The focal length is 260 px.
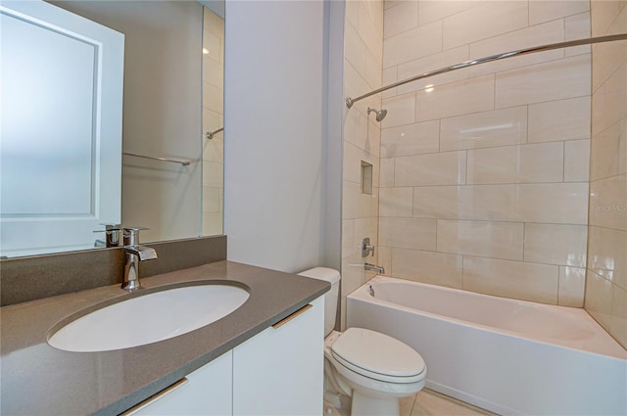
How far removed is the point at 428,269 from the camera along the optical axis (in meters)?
2.15

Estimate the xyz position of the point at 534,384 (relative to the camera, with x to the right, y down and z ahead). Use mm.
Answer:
(1113, 889, 1302)

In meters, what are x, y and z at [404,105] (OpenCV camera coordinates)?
(0.80, -0.90, 2.27)

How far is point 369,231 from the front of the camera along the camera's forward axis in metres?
2.21

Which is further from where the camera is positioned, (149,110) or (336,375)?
(336,375)

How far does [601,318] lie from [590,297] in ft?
0.56

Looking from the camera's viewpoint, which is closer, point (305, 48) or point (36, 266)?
point (36, 266)

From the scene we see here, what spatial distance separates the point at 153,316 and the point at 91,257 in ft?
0.78

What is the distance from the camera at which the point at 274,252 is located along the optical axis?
139cm

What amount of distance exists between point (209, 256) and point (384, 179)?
1764 mm

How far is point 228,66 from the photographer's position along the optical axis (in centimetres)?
111

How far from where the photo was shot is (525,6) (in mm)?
1854

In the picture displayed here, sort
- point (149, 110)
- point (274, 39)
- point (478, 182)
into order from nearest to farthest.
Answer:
point (149, 110)
point (274, 39)
point (478, 182)

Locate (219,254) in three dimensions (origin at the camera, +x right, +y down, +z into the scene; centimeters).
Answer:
(-39, 20, 108)

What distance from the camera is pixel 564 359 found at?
1234mm

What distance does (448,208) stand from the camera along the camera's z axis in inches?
82.0

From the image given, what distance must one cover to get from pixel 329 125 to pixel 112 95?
1273mm

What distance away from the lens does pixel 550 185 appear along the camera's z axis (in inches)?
69.2

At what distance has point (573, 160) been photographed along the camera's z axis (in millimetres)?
1692

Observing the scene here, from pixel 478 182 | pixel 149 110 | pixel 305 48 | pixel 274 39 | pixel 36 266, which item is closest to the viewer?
pixel 36 266

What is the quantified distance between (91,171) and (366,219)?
1.78m

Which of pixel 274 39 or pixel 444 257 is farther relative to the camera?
pixel 444 257

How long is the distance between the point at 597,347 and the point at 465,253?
86 cm
